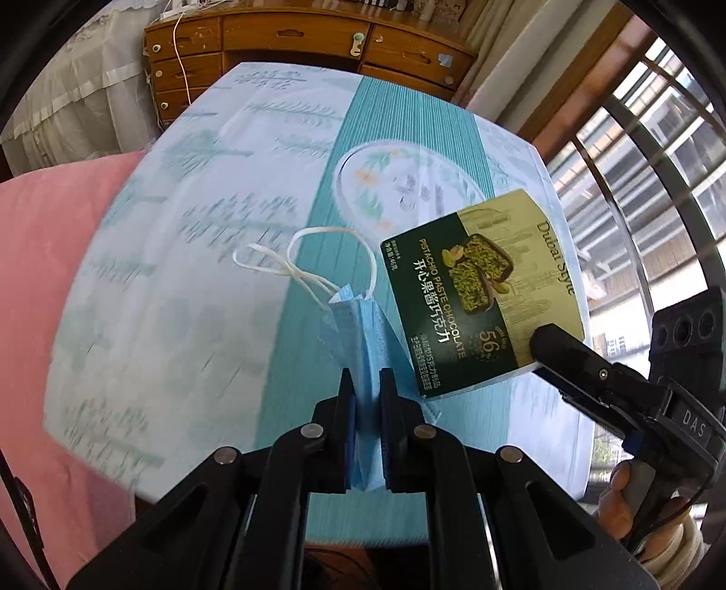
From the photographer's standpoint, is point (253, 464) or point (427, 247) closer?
point (253, 464)

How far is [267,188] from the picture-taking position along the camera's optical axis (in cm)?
23.4

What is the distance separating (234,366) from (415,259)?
0.14 m

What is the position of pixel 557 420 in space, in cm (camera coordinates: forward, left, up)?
(23.9, -21.8, -12.9)

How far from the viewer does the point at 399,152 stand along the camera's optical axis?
0.963ft

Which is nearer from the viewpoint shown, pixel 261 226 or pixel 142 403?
pixel 142 403

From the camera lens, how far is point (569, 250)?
32.9 centimetres

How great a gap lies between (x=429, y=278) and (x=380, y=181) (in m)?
0.17

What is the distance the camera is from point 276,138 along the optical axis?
0.26 meters

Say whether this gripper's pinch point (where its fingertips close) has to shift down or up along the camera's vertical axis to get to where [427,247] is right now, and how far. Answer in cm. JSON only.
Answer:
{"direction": "up", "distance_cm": 6.6}

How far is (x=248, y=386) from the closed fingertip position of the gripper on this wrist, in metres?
0.10

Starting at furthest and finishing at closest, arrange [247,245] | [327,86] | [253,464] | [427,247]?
[327,86] > [247,245] > [427,247] > [253,464]

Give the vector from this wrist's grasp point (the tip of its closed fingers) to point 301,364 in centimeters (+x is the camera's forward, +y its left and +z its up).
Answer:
(6.3, 4.3, -0.7)

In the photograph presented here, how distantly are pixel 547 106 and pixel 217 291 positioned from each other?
32.46 inches

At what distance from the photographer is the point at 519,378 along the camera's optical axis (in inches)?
9.31

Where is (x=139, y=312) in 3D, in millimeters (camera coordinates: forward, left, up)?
(170, 176, -5)

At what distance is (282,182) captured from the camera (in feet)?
0.79

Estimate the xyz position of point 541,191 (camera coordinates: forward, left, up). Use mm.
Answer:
(361, -291, 185)

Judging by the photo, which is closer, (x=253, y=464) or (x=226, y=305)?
(x=253, y=464)

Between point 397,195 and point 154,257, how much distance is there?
0.24m

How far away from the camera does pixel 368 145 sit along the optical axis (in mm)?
286

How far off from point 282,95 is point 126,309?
325 millimetres

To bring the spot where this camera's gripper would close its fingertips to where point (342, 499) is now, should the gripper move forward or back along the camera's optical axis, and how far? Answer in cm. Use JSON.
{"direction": "forward", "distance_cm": 3.7}

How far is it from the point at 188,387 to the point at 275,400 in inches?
2.59

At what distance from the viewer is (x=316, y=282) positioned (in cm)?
21.5

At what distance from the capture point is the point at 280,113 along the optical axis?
27.7 centimetres

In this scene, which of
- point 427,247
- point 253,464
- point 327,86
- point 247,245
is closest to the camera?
point 253,464
